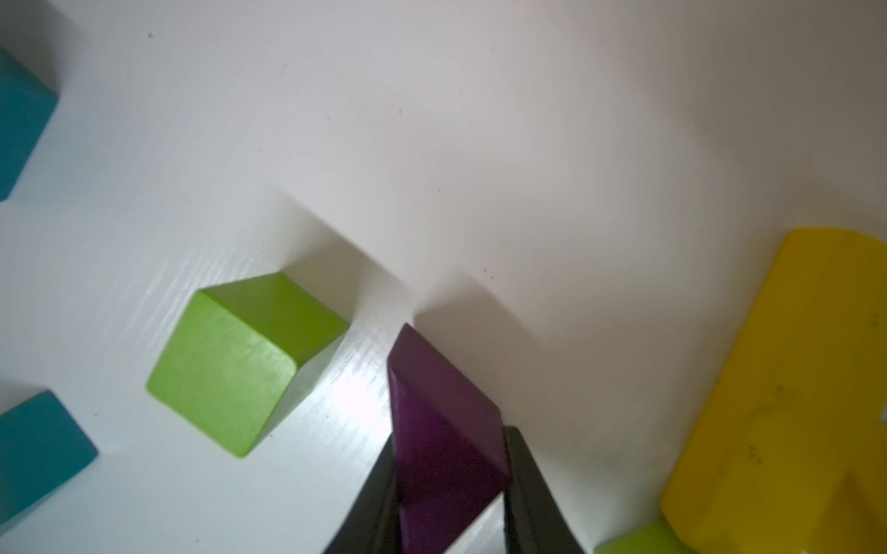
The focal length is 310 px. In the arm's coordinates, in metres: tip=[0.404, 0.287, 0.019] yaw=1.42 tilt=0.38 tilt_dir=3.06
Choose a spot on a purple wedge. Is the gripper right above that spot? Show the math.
Purple wedge: at (440, 432)
Where the gripper would land: (452, 448)
Gap right in the picture ≈ -0.002 m
Gap up in the picture ≈ 0.017 m
Picture right, in the arm's axes = (cos(yaw), sin(yaw)) = (cos(1.42), sin(1.42)) = (0.150, 0.989)
Picture up, in the arm's axes = (-sin(yaw), cos(yaw)) = (-0.989, 0.150)
Move = gap right * picture right + gap up * picture up = -0.002 * (0.150, 0.989) + 0.017 * (-0.989, 0.150) = (-0.017, 0.001) m
Goal = tip + move = (0.404, 0.287) + (-0.017, 0.001) = (0.387, 0.288) m
Length of the move = sqrt((-0.017)^2 + 0.001^2) = 0.017 m
Lined up (within 0.02 m)? 0.017 < 0.02, so yes
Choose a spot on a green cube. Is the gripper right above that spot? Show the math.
Green cube: at (239, 364)
Where the gripper would land: (452, 448)
Gap right in the picture ≈ -0.051 m
Gap up in the picture ≈ 0.031 m
Picture right, in the arm's axes = (cos(yaw), sin(yaw)) = (cos(1.42), sin(1.42)) = (0.150, 0.989)
Picture up, in the arm's axes = (-sin(yaw), cos(yaw)) = (-0.989, 0.150)
Move = gap right * picture right + gap up * picture up = -0.051 * (0.150, 0.989) + 0.031 * (-0.989, 0.150) = (-0.038, -0.046) m
Goal = tip + move = (0.404, 0.287) + (-0.038, -0.046) = (0.366, 0.241) m
Length of the move = sqrt((-0.038)^2 + (-0.046)^2) = 0.060 m
Lined up (within 0.02 m)? 0.060 >= 0.02, so no
